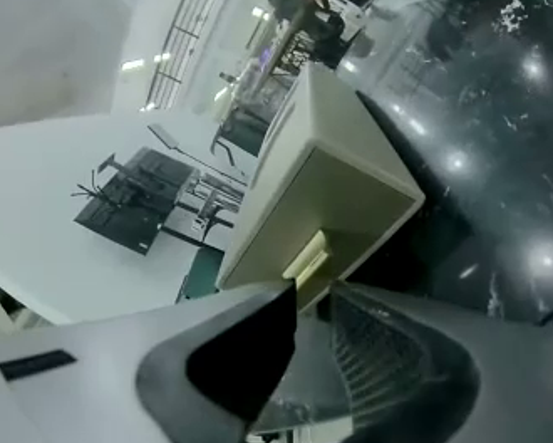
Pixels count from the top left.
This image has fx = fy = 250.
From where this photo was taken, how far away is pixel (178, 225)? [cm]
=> 229 centimeters
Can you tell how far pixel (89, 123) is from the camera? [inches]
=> 101 inches
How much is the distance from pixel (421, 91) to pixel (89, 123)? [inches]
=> 139 inches
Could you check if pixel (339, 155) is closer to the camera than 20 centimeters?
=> yes
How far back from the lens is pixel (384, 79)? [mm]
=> 216 millimeters
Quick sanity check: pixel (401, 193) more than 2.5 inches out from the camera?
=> yes
